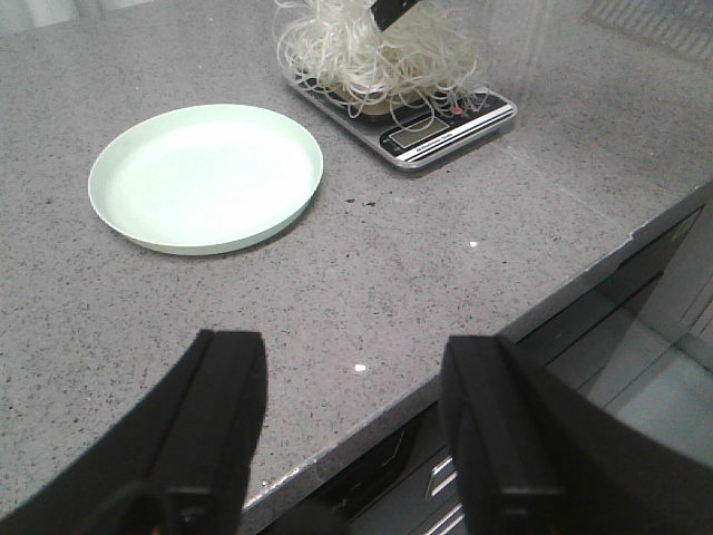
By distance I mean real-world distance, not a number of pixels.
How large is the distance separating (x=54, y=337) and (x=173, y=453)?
319mm

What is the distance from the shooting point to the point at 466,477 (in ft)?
0.304

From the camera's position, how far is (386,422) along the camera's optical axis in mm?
326

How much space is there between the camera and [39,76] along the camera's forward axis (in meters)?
0.581

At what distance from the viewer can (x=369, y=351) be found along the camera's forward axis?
0.345 meters

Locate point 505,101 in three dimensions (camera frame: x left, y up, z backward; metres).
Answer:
(-0.140, 0.133, -0.519)

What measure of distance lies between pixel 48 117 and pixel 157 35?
189mm

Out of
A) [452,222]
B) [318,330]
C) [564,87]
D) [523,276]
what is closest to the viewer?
[318,330]

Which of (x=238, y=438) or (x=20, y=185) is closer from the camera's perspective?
(x=238, y=438)

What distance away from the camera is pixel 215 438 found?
8.1 centimetres

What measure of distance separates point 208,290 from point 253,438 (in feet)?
0.944

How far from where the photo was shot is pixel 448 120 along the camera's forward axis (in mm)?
495

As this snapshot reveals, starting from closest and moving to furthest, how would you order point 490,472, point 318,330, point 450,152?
point 490,472 < point 318,330 < point 450,152

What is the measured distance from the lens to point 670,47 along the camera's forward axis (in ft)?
2.133

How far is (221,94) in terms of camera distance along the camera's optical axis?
1.846ft

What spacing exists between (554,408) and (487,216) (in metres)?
0.364

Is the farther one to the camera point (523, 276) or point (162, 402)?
point (523, 276)

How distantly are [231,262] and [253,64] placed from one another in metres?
0.301

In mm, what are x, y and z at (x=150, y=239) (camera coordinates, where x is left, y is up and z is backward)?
(151, 3, -400)

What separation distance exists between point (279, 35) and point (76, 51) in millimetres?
229

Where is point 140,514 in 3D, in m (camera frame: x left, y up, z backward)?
(0.028, -0.035, -0.071)

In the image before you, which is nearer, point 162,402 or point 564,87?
point 162,402

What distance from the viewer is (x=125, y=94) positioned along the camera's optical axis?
1.832ft
